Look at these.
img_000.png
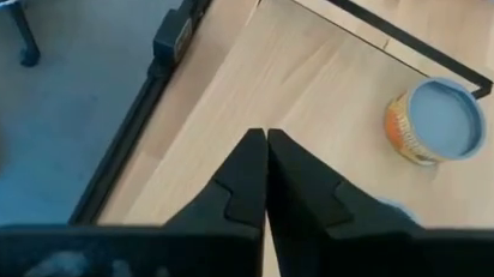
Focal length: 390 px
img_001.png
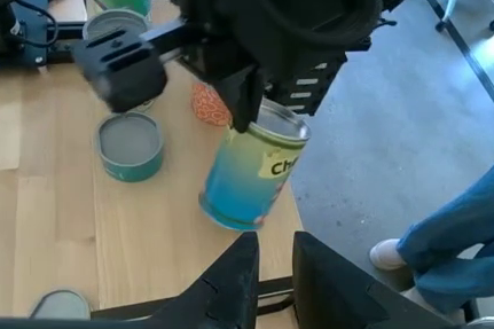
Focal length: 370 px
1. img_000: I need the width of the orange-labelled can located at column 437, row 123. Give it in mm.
73 millimetres
